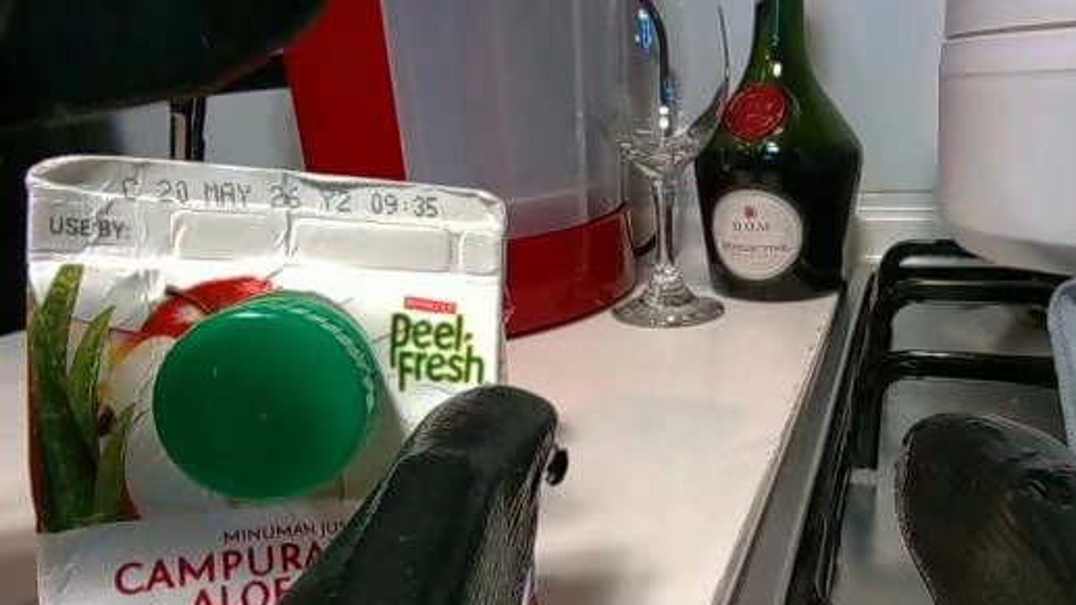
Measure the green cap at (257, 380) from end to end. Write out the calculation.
True size ≈ 2.8 cm
Endpoints: (223, 313), (314, 493)
Apparent size = √((314 − 223)² + (493 − 313)²) = 202 px
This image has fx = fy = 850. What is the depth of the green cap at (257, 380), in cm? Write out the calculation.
Depth = focal length × true size / apparent size = 850 × 2.8 / 202 = 11.8 cm
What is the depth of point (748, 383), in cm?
37.1
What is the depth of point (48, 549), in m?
0.119
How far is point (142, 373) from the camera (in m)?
0.122
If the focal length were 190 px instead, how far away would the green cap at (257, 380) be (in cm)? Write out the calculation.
Depth = focal length × true size / apparent size = 190 × 2.8 / 202 = 2.6 cm
